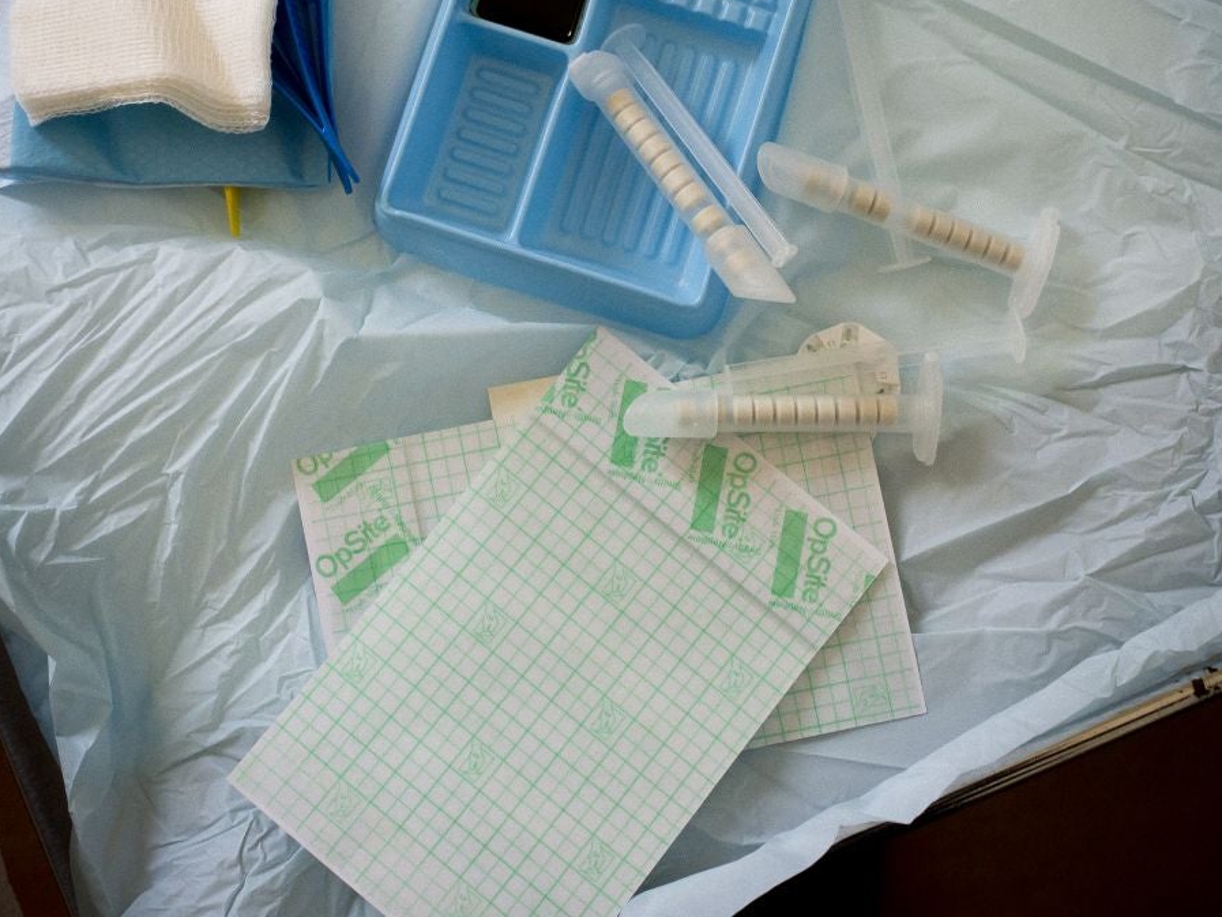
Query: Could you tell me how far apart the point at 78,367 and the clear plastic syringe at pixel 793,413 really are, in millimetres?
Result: It's about 259 mm.
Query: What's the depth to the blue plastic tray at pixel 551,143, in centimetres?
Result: 62.0 cm from the camera.
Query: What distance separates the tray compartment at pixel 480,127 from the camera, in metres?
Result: That's 0.642 m.
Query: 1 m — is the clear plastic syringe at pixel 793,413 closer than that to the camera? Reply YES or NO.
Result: YES
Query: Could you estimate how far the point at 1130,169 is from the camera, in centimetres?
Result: Close to 64.5 cm.
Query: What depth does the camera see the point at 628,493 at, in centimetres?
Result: I'd say 61.4 cm.
